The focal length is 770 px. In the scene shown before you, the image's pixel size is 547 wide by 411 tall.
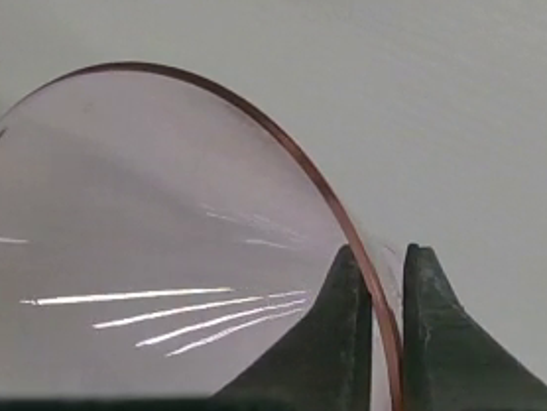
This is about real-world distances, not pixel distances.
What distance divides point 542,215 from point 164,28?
0.17 m

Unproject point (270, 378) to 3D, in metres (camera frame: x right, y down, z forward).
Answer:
(0.000, 0.019, 0.085)

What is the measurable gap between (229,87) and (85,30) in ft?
0.19

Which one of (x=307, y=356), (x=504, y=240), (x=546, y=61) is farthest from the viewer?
(x=504, y=240)

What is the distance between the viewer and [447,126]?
30.2 cm

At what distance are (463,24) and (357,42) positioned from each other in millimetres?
42

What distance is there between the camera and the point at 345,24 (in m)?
0.29

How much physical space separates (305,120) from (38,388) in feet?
0.48

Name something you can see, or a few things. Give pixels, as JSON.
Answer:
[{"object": "coffee filter", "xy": [140, 240]}]

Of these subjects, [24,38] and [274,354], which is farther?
[24,38]

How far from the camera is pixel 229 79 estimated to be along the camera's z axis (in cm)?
30.3

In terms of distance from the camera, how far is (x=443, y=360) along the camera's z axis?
8.7 centimetres

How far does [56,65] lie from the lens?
30.8 centimetres

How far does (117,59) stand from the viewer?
0.30 metres

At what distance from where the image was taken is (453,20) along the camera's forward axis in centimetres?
29.0

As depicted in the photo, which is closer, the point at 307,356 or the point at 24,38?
the point at 307,356

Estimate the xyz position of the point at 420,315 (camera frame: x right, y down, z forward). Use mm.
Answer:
(20, 15, 104)

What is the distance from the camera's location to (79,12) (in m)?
0.30
